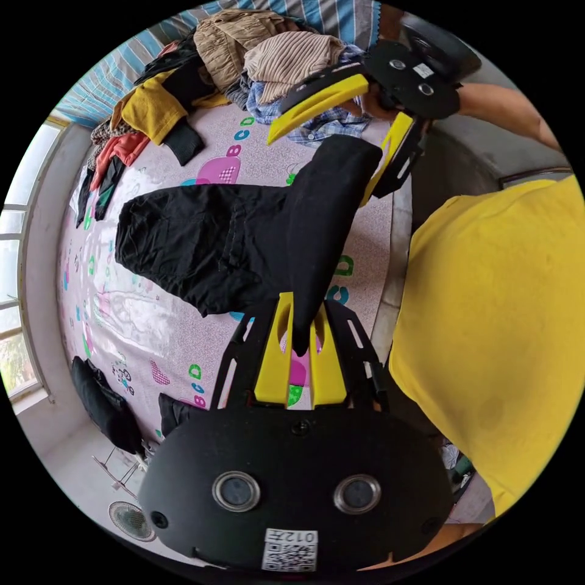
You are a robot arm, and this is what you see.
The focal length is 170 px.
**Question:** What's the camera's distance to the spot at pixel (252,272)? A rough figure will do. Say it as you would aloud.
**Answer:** Twenty-nine centimetres

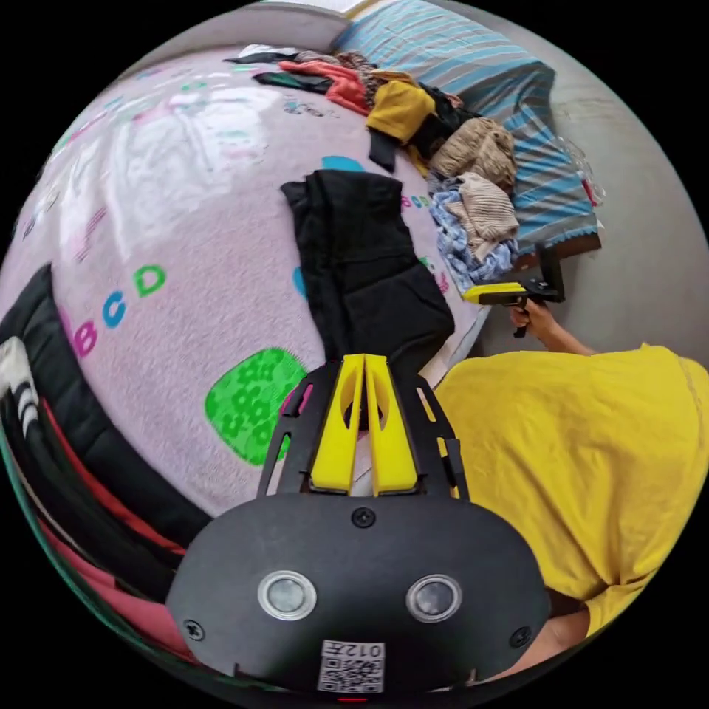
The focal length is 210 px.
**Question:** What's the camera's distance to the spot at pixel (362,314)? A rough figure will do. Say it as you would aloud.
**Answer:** Twenty-six centimetres

